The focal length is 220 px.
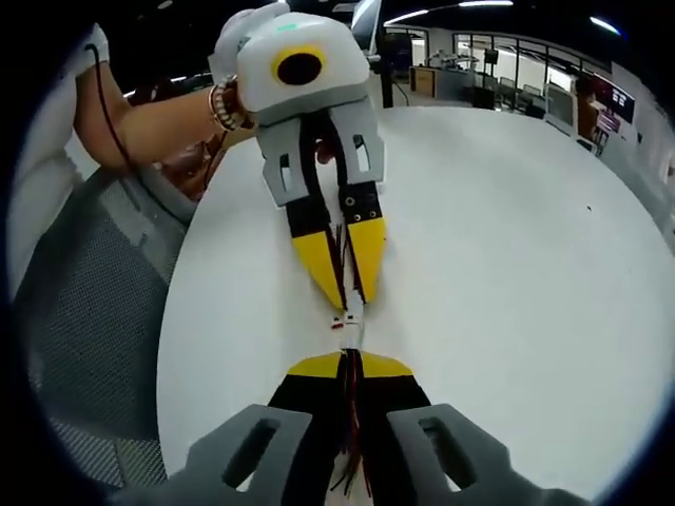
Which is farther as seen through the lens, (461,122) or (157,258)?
(461,122)

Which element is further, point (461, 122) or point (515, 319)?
point (461, 122)

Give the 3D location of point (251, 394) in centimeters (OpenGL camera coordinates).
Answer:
(-6.4, -9.5, -12.1)

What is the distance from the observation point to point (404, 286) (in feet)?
0.53

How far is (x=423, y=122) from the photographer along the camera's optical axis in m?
0.40

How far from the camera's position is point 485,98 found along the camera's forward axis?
2.93 m

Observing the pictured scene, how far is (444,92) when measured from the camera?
3292 mm

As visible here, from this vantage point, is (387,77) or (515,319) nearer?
(515,319)

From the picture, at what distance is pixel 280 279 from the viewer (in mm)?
182

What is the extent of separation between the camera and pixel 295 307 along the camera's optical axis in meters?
0.16

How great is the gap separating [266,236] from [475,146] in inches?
14.68

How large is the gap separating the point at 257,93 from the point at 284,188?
64mm

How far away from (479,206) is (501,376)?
0.18 m

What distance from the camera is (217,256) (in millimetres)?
211

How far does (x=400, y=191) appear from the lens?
240 mm

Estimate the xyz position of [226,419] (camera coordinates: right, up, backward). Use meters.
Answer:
(-0.084, -0.114, -0.108)

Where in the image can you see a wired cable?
[351, 422]

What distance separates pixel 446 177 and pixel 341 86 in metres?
0.20
